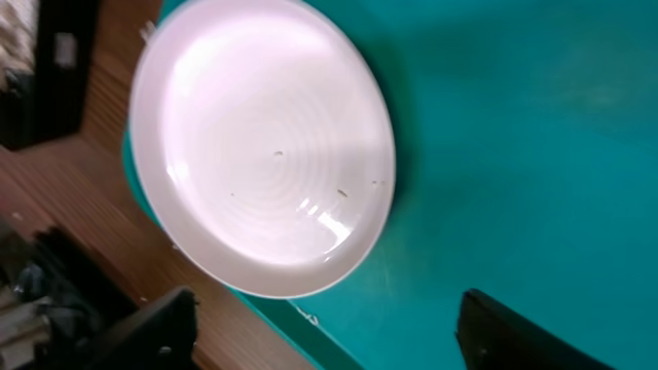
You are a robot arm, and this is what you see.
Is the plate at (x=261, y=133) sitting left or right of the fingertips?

left

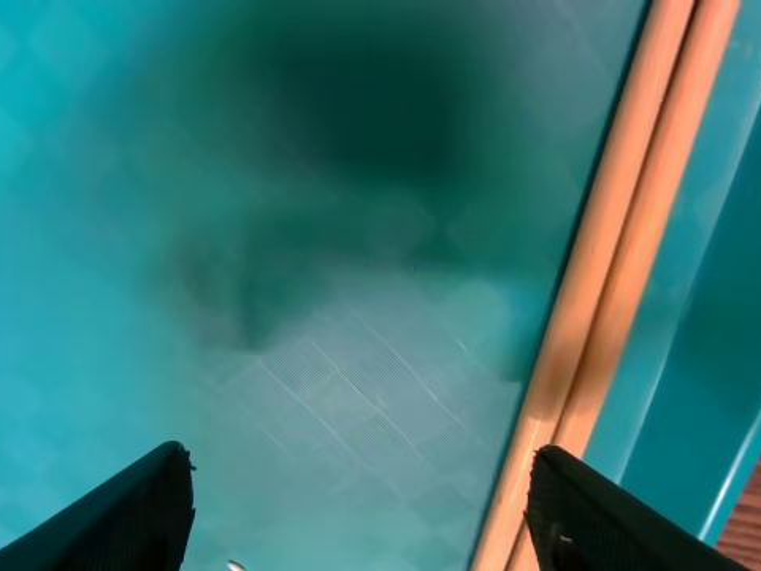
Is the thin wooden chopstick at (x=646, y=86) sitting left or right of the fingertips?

right

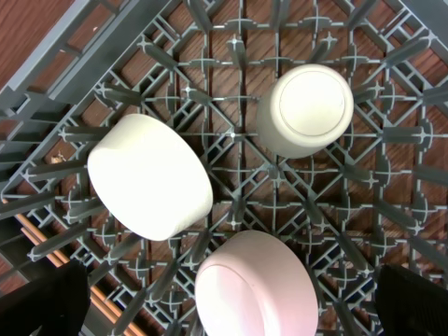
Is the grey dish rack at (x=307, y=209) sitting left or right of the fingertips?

right

